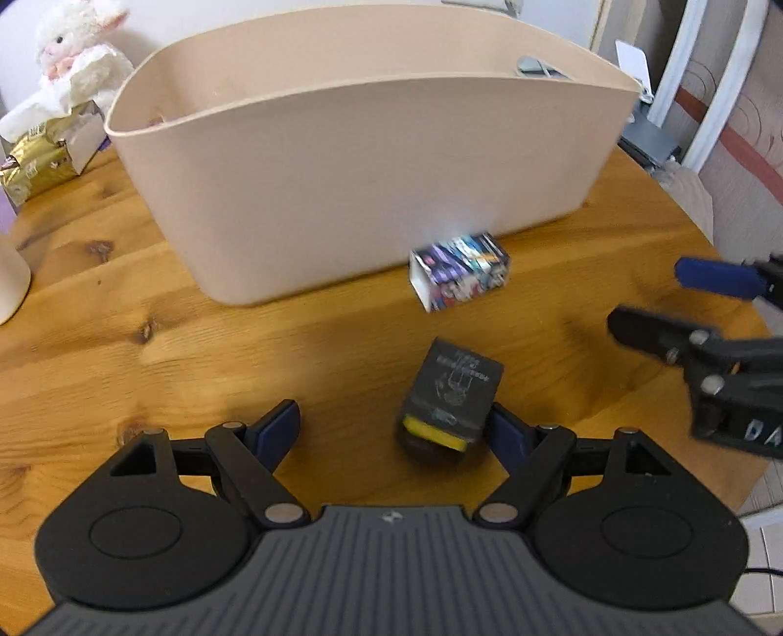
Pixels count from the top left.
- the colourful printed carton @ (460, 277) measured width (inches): 1.4
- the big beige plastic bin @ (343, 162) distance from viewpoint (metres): 0.126
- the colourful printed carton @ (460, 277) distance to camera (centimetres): 18.4
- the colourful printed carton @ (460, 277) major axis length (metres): 0.056
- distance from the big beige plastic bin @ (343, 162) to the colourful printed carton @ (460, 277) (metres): 0.087
